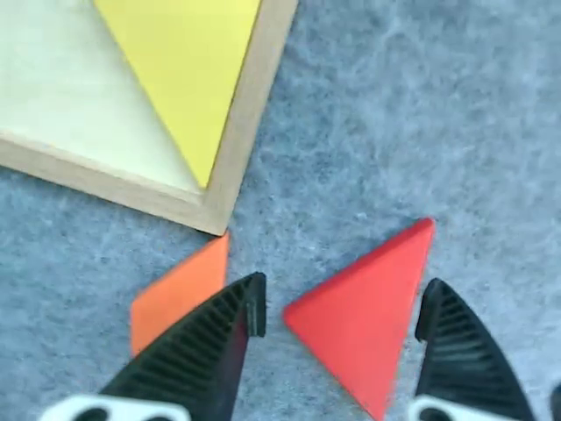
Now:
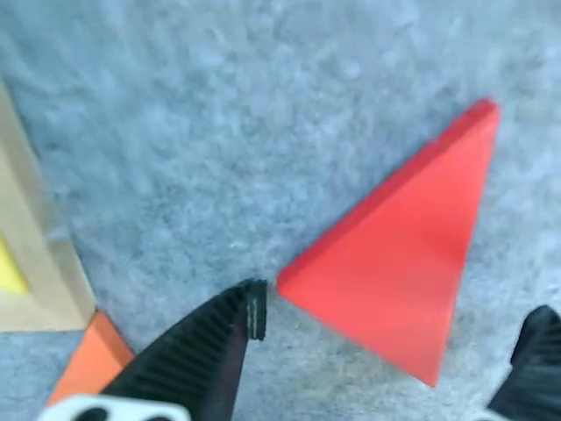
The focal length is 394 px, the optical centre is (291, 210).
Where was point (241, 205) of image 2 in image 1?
[379, 183]
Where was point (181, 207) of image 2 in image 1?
[339, 169]
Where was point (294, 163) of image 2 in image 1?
[429, 166]
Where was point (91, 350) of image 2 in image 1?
[208, 259]
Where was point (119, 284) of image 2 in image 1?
[256, 214]
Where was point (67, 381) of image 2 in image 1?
[164, 283]
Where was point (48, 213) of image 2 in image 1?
[255, 137]
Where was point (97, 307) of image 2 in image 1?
[226, 227]
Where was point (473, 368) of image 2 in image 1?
hidden
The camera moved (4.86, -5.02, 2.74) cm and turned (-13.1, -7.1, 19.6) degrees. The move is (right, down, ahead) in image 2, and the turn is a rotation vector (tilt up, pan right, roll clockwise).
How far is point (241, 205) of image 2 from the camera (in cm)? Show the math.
Same point in image 1: (379, 183)
Lens distortion: small
Without the rotation = (379, 183) rotated by (13.1, 7.1, -19.6) degrees = (406, 48)
Parallax in x = 406 - 241 = 165 px
Pixels from centre = 406 - 291 = 115 px
Depth = (focal length * move right - pixels from centre * move ahead) / parallax = (394 * 4.86 - 115 * 2.74) / 165 = (1914.84 - 315.1) / 165 = 1599.74 / 165 = 9.7 cm
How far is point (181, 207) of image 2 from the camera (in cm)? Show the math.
Same point in image 1: (339, 169)
Lens distortion: small
Without the rotation = (339, 169) rotated by (13.1, 7.1, -19.6) degrees = (359, 50)
Parallax in x = 359 - 181 = 178 px
Pixels from centre = 359 - 291 = 68 px
Depth = (focal length * move right - pixels from centre * move ahead) / parallax = (394 * 4.86 - 68 * 2.74) / 178 = (1914.84 - 186.32) / 178 = 1728.52 / 178 = 9.7 cm
